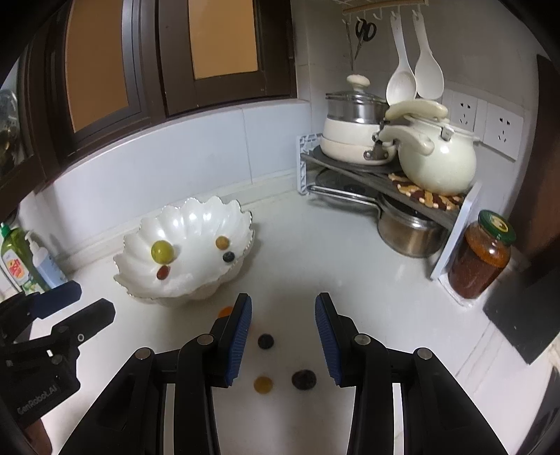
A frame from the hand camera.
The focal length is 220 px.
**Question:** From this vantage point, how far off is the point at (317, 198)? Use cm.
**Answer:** Around 56.7 centimeters

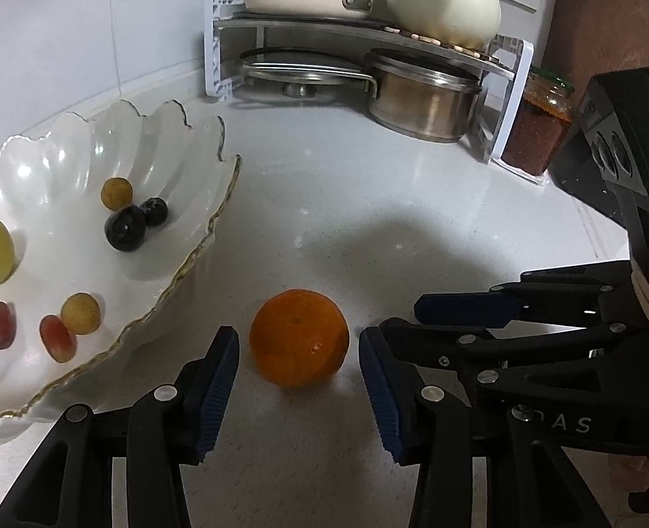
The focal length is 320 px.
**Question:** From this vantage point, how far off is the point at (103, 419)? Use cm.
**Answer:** Around 6.1 centimeters

